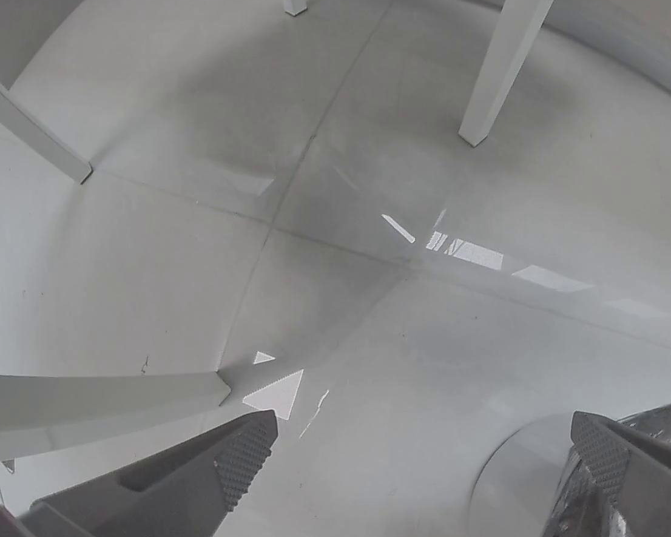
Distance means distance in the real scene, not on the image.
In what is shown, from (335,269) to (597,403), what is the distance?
0.30 meters

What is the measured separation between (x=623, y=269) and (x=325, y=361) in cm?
33.8

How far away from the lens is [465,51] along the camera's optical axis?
0.34 m

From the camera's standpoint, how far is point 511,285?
0.27 metres

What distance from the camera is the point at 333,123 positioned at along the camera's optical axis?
1.097 ft

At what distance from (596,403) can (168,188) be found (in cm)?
51.3

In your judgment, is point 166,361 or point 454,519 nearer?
point 454,519

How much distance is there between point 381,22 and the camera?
1.219 ft

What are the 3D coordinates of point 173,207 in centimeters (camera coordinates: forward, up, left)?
(33.4, 6.4, 17.8)

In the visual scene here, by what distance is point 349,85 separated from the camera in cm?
34.6

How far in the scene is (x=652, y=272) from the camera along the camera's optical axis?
24.7 centimetres

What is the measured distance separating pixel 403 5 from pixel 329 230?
380mm

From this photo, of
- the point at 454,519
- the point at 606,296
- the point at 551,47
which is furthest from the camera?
the point at 551,47

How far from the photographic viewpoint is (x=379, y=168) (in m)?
0.32

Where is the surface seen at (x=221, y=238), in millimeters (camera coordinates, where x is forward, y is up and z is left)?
(318, 30, 116)

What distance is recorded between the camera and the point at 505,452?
9.26 inches

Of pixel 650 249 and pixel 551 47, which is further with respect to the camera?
pixel 551 47

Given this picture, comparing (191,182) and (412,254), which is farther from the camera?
(191,182)

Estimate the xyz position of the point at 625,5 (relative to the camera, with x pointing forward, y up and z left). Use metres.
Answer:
(0.211, 0.353, -0.348)

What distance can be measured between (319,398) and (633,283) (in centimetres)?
35.9

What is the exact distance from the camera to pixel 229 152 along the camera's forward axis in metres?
0.34

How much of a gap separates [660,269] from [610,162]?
0.15 meters

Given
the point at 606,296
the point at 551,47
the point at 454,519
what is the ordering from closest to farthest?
the point at 454,519 → the point at 606,296 → the point at 551,47
